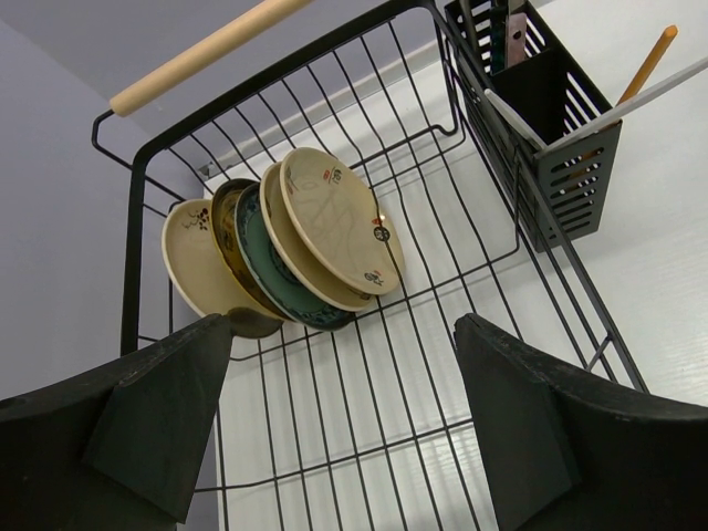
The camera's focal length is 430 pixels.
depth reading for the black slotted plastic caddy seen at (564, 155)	235 mm
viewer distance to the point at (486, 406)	117 mm
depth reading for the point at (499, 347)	106 mm
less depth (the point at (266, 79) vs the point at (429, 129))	the point at (266, 79)
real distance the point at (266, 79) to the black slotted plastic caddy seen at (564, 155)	266 mm
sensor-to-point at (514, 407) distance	95 mm
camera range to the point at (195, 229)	415 mm
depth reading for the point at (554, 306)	354 mm
